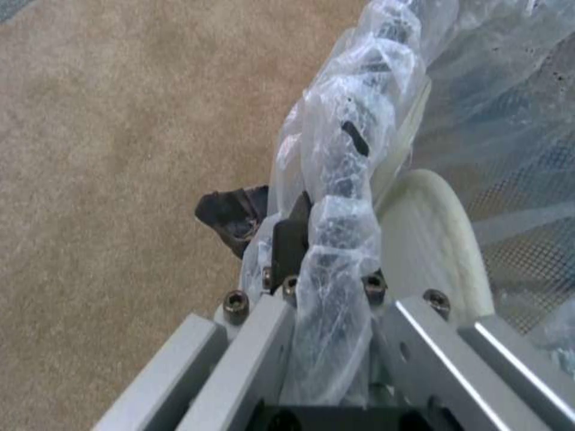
For this image, determine the depth of the surface at 146,179. Use a full sentence.
=> Seen from the camera, the surface at 146,179 lies at a depth of 0.413 m.
Now determine: the surface at 176,203 or the surface at 312,65, which is farther from the camera? Use a full sentence.
=> For the surface at 176,203 versus the surface at 312,65, the deeper object is the surface at 312,65.
distance from the surface at 35,221 to the surface at 50,164? Use a full sentence.
=> The Euclidean distance from the surface at 35,221 to the surface at 50,164 measures 0.066 m.
What is the direct line distance between the surface at 130,159 and the surface at 24,200? Use a full sentence.
=> The segment joining the surface at 130,159 and the surface at 24,200 has a length of 0.129 m.
How much distance separates the camera from the surface at 35,221? Use a full sentence.
=> From where the picture was taken, the surface at 35,221 is about 0.360 m away.
